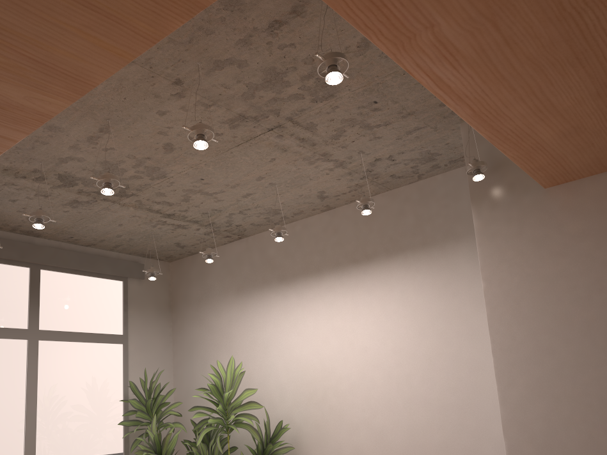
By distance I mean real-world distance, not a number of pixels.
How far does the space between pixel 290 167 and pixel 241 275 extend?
6.25 feet

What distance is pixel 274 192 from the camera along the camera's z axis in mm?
4813

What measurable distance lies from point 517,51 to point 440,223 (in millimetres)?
2620

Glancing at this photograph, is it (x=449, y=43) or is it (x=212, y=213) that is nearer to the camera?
(x=449, y=43)

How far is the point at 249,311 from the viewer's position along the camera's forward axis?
18.9 feet

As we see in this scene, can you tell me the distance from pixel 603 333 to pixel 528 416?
24.8 inches

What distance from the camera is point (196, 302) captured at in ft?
20.6

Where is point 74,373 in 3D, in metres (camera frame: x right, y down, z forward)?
(-2.24, 1.43, 5.40)

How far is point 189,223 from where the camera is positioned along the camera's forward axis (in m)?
5.44

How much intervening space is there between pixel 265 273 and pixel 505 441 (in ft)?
9.95

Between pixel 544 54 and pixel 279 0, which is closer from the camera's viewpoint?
pixel 544 54

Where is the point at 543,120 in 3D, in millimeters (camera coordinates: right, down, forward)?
(1069, -473, 2588)

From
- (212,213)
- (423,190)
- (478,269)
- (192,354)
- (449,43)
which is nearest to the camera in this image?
(449,43)

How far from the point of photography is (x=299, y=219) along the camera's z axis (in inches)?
218

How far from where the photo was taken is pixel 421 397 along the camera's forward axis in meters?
4.38

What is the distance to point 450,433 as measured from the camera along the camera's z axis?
4.17m

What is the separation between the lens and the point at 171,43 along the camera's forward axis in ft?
9.42

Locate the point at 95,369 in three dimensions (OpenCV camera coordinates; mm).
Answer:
(-2105, 1429, 5580)

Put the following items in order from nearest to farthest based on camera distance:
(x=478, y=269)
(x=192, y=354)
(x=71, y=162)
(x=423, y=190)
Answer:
(x=71, y=162) < (x=478, y=269) < (x=423, y=190) < (x=192, y=354)

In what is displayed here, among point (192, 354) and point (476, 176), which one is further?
point (192, 354)

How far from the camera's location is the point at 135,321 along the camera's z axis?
6110 millimetres

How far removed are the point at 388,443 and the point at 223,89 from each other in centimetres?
303

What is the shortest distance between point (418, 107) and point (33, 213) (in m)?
2.61
